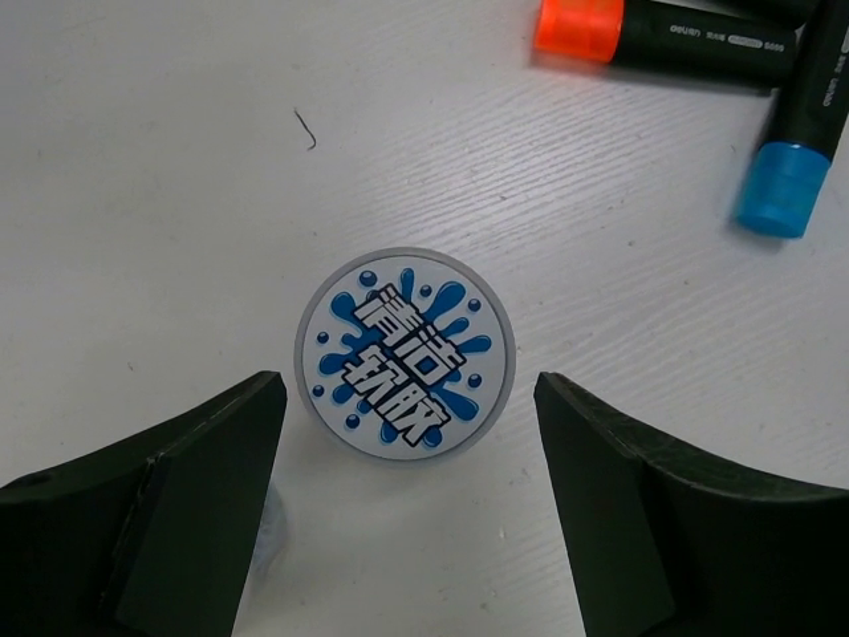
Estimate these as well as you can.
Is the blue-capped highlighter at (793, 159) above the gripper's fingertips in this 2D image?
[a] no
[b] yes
[b]
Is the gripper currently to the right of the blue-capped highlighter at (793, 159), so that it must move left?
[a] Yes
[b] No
[b]
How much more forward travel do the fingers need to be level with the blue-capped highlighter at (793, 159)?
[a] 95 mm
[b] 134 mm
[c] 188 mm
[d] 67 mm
[a]
